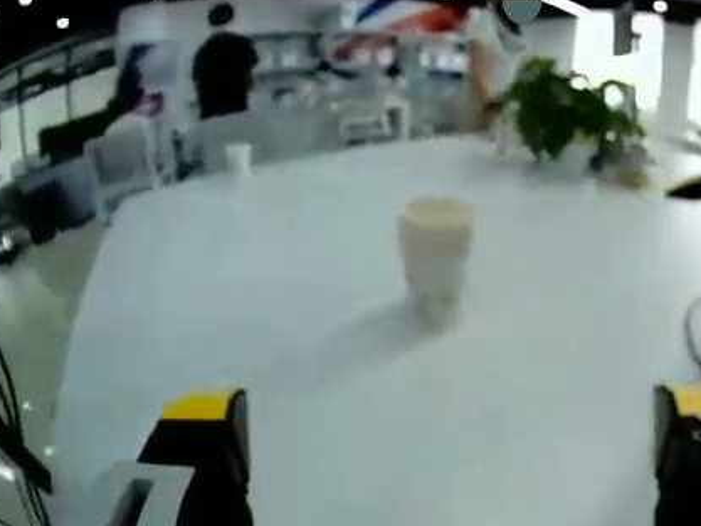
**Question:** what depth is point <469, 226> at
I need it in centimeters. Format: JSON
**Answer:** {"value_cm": 27.9}

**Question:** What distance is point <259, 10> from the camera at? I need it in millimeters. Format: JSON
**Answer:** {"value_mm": 3879}

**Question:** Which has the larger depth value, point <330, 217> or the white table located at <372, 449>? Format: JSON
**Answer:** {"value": "point <330, 217>"}

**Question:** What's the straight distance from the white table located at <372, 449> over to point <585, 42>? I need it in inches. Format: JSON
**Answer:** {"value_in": 246.1}

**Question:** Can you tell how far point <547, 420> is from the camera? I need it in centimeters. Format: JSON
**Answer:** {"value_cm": 21.9}

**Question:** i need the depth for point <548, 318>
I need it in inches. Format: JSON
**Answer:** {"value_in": 12.6}

